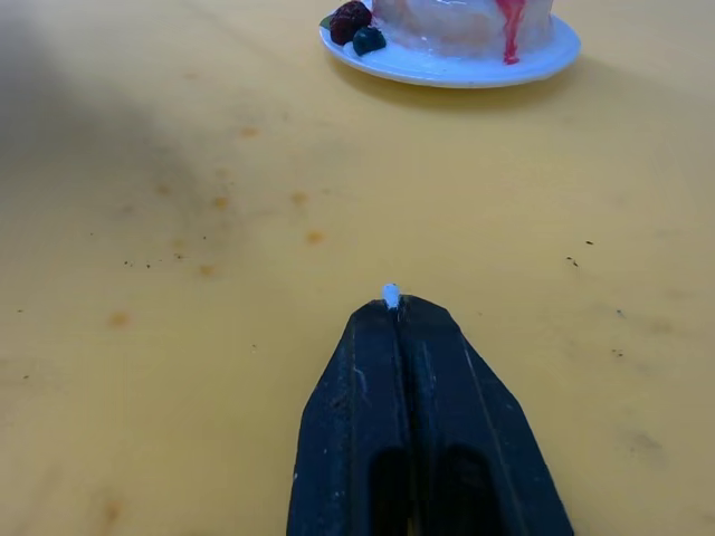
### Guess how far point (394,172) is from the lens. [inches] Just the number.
5.7

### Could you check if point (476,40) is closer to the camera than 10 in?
Yep

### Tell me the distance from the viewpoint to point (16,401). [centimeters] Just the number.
9.1

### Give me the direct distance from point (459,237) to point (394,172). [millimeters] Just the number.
36

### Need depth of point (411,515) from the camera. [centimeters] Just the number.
6.3

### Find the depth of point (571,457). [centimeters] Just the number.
8.2

